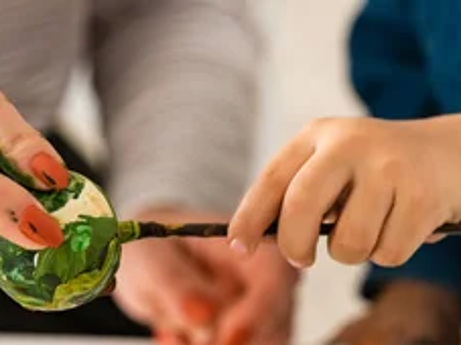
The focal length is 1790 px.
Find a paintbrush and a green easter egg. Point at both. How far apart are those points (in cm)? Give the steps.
Paintbrush: at (273, 230), depth ≈ 71.9 cm
Green easter egg: at (66, 260), depth ≈ 68.7 cm
Offset across the image ≈ 8.2 cm
Depth offset = 71.9 - 68.7 = 3.2 cm
Straight-line distance = √(offset across the image² + depth offset²) = √(8.2² + 3.2²) = 8.8 cm
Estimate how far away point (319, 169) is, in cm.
70.3
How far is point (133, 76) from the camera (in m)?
0.96
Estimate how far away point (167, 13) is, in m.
0.95
